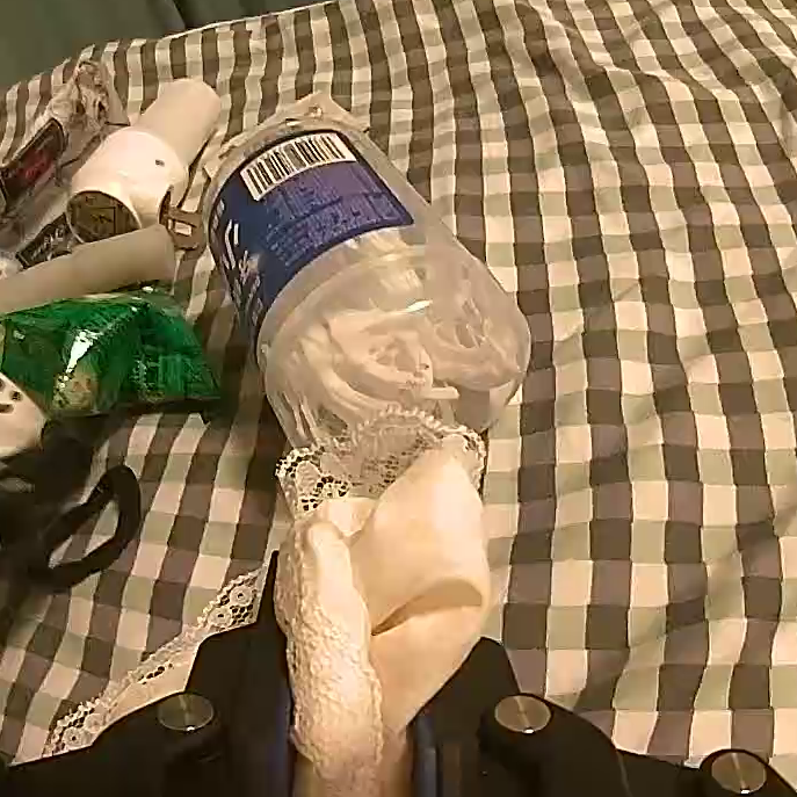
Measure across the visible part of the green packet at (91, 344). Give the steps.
Actual size ~ 3.5 cm
Edge pixels: (87, 296), (98, 413)
Size in pixels = sqrt((98 - 87)**2 + (413 - 296)**2) = 118 px
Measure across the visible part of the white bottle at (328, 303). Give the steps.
Actual size ~ 5.4 cm
Edge pixels: (253, 346), (451, 233)
Size in pixels = sqrt((451 - 253)**2 + (346 - 233)**2) = 228 px
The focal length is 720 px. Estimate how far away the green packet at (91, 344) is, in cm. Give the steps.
Depth = focal length * actual size / size in pixels = 720 * 3.5 / 118 = 21.4 cm
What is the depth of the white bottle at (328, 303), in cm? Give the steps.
Depth = focal length * actual size / size in pixels = 720 * 5.4 / 228 = 17.1 cm
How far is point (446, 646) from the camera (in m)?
0.090
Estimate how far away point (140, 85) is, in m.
0.358
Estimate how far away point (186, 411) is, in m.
0.216
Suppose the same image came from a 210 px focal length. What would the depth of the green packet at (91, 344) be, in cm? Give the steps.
Depth = focal length * actual size / size in pixels = 210 * 3.5 / 118 = 6.2 cm
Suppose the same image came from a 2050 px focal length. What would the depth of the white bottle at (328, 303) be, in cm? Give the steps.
Depth = focal length * actual size / size in pixels = 2050 * 5.4 / 228 = 48.6 cm
